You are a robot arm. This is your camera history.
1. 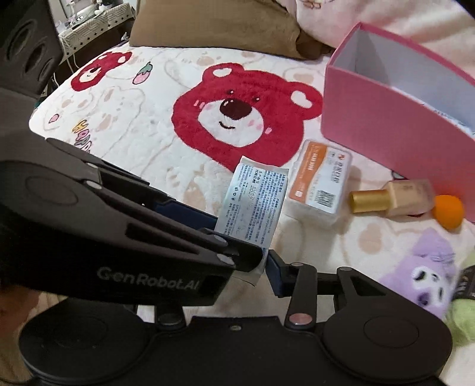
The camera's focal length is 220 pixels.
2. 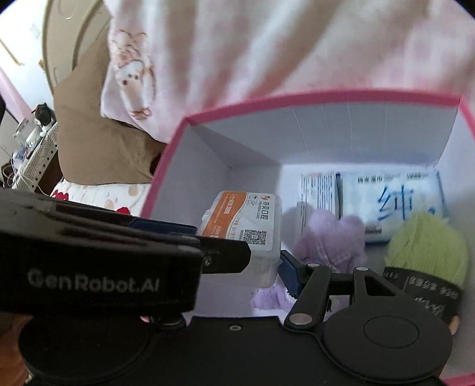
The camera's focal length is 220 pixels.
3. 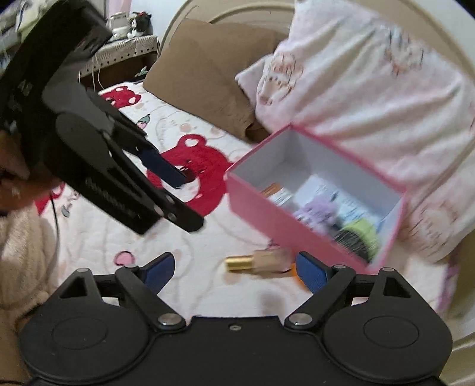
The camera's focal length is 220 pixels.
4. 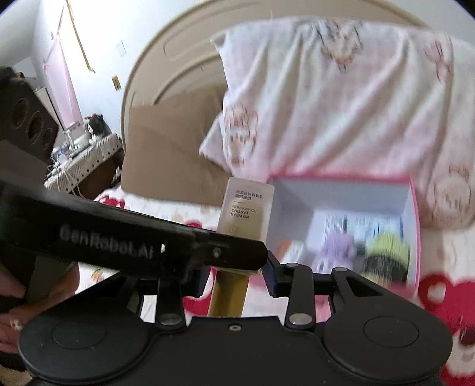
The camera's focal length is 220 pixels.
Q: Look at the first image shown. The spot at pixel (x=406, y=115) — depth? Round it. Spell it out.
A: Fifteen centimetres
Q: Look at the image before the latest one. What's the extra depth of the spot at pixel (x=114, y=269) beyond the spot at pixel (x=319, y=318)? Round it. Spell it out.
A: Twenty-nine centimetres
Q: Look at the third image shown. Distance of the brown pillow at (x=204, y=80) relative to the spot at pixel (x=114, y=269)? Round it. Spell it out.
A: Fifty-seven centimetres
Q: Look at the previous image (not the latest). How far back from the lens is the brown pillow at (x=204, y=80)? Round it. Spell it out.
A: Fifty-nine centimetres
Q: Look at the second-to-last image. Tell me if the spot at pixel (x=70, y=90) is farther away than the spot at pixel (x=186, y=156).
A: No
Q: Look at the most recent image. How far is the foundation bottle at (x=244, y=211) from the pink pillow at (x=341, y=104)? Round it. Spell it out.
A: Thirty-four centimetres
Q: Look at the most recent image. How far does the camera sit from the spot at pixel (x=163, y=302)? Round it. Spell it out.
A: Seven centimetres
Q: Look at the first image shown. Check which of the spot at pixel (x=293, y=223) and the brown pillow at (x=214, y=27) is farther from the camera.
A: The brown pillow at (x=214, y=27)
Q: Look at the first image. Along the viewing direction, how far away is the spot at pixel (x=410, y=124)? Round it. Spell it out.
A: Fifteen centimetres
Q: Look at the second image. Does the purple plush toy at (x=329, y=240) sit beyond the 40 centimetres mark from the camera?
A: No
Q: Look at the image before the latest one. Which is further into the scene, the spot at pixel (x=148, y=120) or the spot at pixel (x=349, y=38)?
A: The spot at pixel (x=148, y=120)
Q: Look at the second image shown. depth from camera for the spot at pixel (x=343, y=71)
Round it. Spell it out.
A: Sixteen centimetres
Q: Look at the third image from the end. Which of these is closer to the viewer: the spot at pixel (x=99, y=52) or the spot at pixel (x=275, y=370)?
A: The spot at pixel (x=275, y=370)
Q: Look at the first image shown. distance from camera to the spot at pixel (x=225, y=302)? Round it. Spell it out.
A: Nineteen centimetres
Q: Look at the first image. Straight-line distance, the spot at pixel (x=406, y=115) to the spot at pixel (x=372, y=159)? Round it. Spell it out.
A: Nine centimetres
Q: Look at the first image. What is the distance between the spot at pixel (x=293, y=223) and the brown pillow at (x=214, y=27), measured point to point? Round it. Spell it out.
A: Forty-seven centimetres
